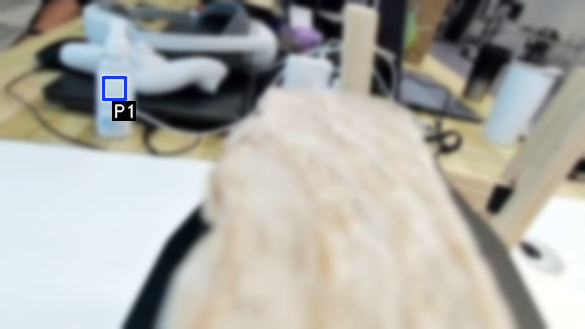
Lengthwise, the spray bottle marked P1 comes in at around 13.2 cm.
